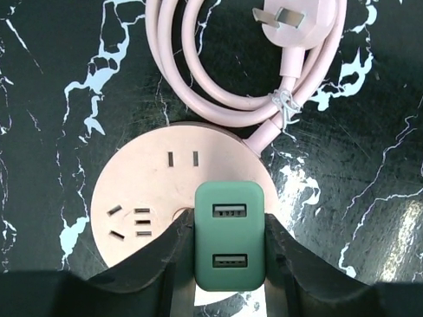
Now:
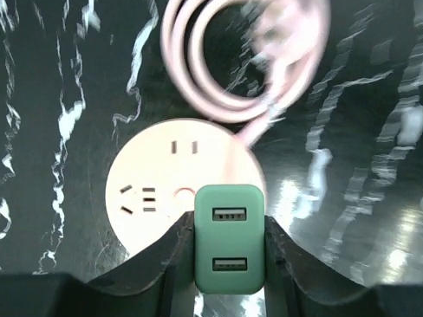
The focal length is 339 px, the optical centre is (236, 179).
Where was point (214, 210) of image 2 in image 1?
moved
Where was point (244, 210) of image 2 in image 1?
moved
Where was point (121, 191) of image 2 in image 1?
moved
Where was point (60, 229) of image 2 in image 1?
out of view
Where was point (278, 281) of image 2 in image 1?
on the gripper
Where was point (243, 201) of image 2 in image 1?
moved
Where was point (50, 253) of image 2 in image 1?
out of view
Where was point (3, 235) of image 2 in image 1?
out of view
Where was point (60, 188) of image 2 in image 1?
hidden
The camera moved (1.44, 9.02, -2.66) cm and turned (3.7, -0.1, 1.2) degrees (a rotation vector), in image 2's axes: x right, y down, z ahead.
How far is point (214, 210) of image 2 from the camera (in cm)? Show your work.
Same point in image 1: it moved, so can't triangulate
Depth ≈ 12.8 cm
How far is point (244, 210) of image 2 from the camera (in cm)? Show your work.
Same point in image 1: it moved, so can't triangulate
Depth ≈ 12.8 cm
